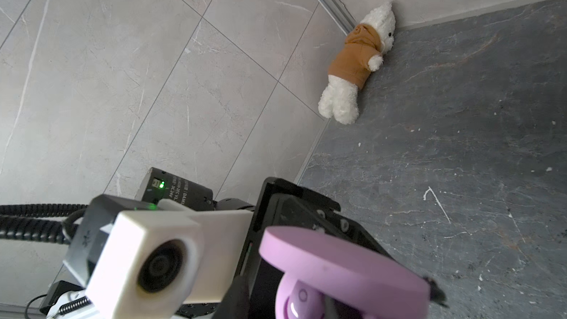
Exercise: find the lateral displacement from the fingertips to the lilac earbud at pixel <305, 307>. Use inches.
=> right 0.2 inches
